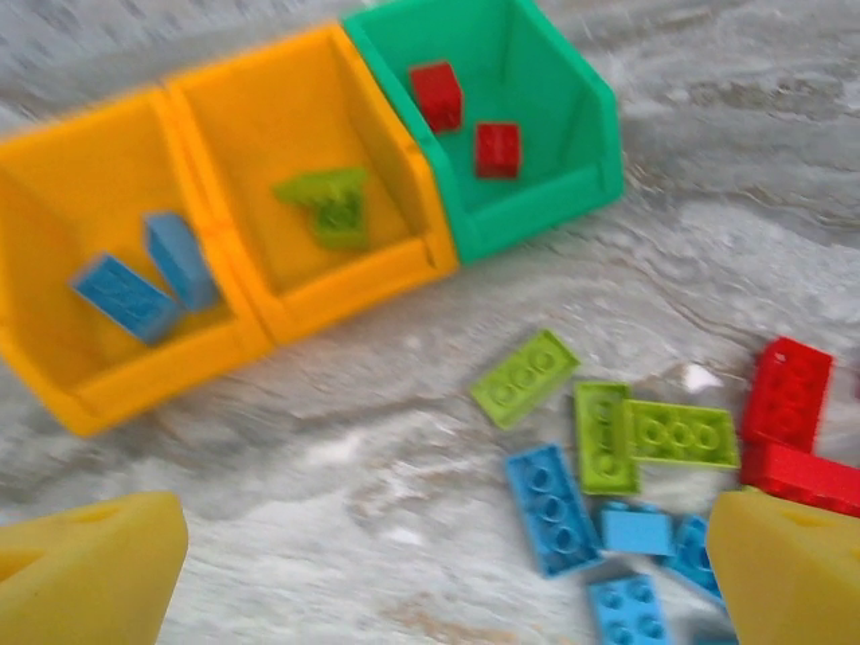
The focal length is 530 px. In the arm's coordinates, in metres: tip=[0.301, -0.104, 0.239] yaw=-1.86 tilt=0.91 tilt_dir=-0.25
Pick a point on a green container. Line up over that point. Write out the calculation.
Green container: pixel (520, 74)
Going straight down, the gripper lands at: (466, 567)
Gap right in the image ≈ 0.047 m
Gap up in the image ≈ 0.323 m
Image right, in the arm's axes = (cos(yaw), sin(yaw)) = (cos(-1.86), sin(-1.86)) = (-0.285, -0.958)
Image up, in the arm's axes = (-sin(yaw), cos(yaw)) = (0.958, -0.285)
Move = gap right · image right + gap up · image up = 0.047 · (-0.285, -0.958) + 0.323 · (0.958, -0.285) = (0.296, -0.137) m
New position = tip + move = (0.301, -0.104) + (0.296, -0.137) = (0.597, -0.241) m
Distance to move = √(0.296² + (-0.137)²) = 0.326 m
Lined up before the move (within 0.02 m)? 0.326 ≥ 0.02, so no
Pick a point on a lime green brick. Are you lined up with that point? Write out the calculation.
Lime green brick: pixel (608, 466)
Going straight down, the gripper lands at: (466, 567)
Gap right in the image ≈ 0.081 m
Gap up in the image ≈ 0.051 m
Image right, in the arm's axes = (cos(yaw), sin(yaw)) = (cos(-1.86), sin(-1.86)) = (-0.285, -0.958)
Image up, in the arm's axes = (-sin(yaw), cos(yaw)) = (0.958, -0.285)
Move = gap right · image right + gap up · image up = 0.081 · (-0.285, -0.958) + 0.051 · (0.958, -0.285) = (0.026, -0.092) m
New position = tip + move = (0.301, -0.104) + (0.026, -0.092) = (0.327, -0.196) m
Distance to move = √(0.026² + (-0.092)²) = 0.096 m
Lined up (within 0.02 m)? 0.096 ≥ 0.02, so no
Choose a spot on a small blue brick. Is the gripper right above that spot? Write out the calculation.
Small blue brick: pixel (124, 296)
Going straight down, the gripper lands at: (466, 567)
Gap right in the image ≈ -0.214 m
Gap up in the image ≈ 0.153 m
Image right, in the arm's axes = (cos(yaw), sin(yaw)) = (cos(-1.86), sin(-1.86)) = (-0.285, -0.958)
Image up, in the arm's axes = (-sin(yaw), cos(yaw)) = (0.958, -0.285)
Move = gap right · image right + gap up · image up = -0.214 · (-0.285, -0.958) + 0.153 · (0.958, -0.285) = (0.208, 0.161) m
New position = tip + move = (0.301, -0.104) + (0.208, 0.161) = (0.509, 0.057) m
Distance to move = √(0.208² + 0.161²) = 0.263 m
Lined up (within 0.02 m)? 0.263 ≥ 0.02, so no
